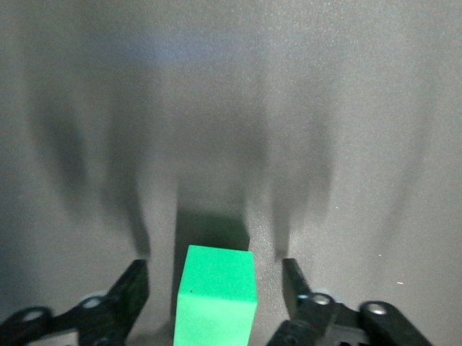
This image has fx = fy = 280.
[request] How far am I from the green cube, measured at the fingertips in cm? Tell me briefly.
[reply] Around 4.4 centimeters, I'd say.
